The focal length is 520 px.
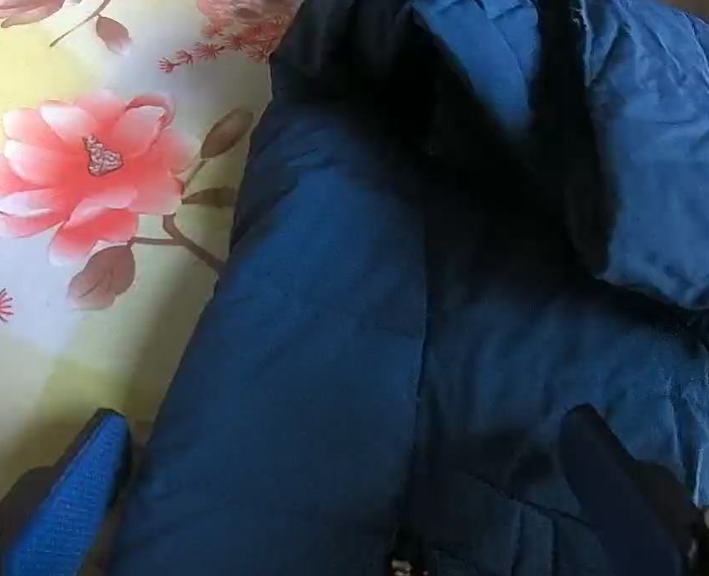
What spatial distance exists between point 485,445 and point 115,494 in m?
0.09

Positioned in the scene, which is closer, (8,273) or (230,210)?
(8,273)

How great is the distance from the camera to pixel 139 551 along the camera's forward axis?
8.4 cm

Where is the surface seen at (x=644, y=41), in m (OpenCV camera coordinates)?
(0.084, -0.070, 0.120)

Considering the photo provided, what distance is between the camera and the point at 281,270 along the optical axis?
127mm

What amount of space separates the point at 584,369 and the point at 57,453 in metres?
0.14

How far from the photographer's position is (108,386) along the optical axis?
0.401 ft

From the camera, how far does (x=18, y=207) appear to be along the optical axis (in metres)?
0.14

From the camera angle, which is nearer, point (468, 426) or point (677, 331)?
point (468, 426)

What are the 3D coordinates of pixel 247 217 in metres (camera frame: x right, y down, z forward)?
(-0.029, -0.019, 0.139)

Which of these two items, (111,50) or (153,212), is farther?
(111,50)

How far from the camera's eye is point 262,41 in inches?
8.94

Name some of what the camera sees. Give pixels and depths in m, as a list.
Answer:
- blue jacket (314, 320): 0.124 m

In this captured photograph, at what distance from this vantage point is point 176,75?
0.645 feet

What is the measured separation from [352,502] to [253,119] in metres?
0.15

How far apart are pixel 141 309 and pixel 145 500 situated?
0.06 m

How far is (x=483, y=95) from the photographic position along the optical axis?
0.13 m

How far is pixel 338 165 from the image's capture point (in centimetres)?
15.2
